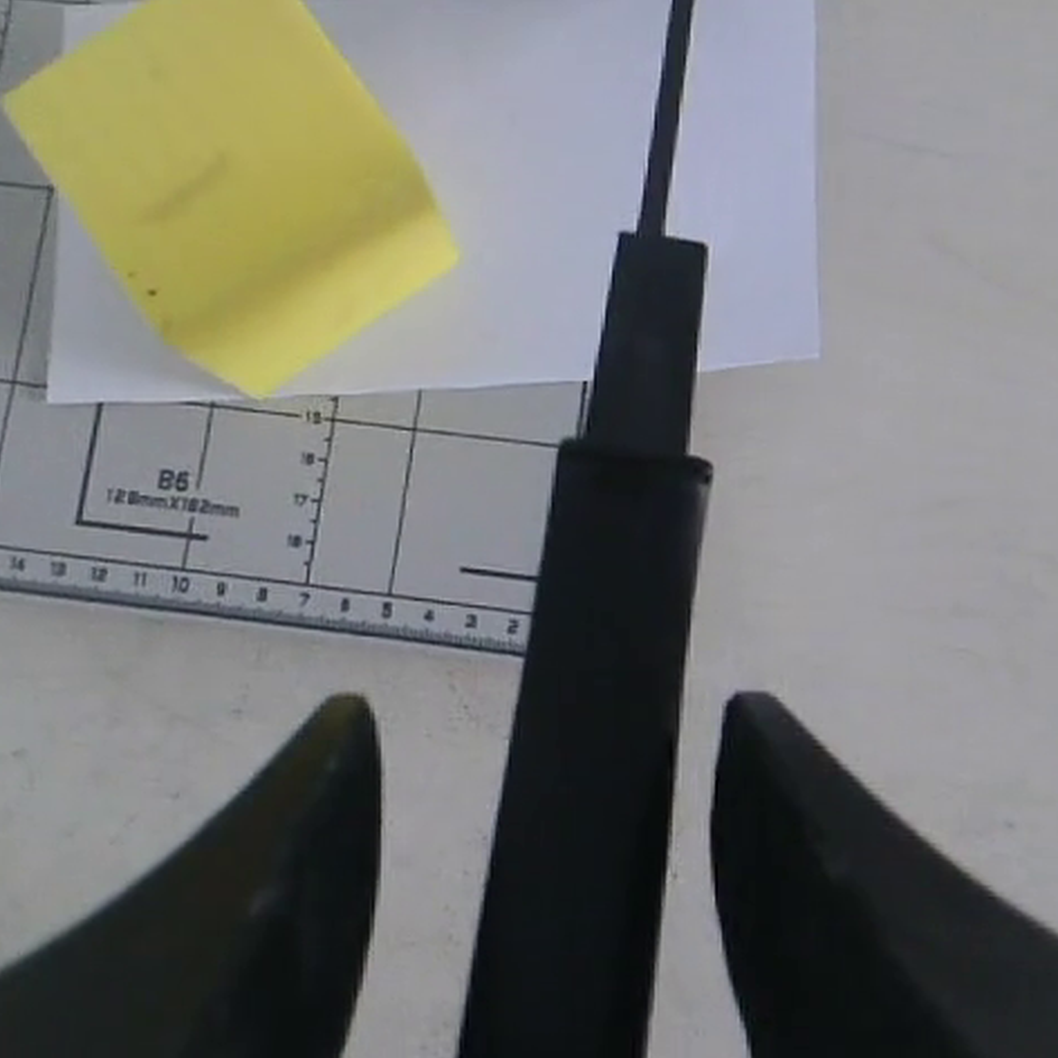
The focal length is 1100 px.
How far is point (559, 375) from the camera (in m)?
0.262
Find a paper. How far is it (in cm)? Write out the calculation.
Pixel: (252, 198)
Edges: (107, 266), (363, 87)
Size in pixels = sqrt((363 - 107)^2 + (266 - 87)^2) = 312 px
Actual size ≈ 5.9 cm
Depth = focal length * actual size / size in pixels = 1100 * 5.9 / 312 = 20.8 cm
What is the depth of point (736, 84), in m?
0.308
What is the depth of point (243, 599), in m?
0.261
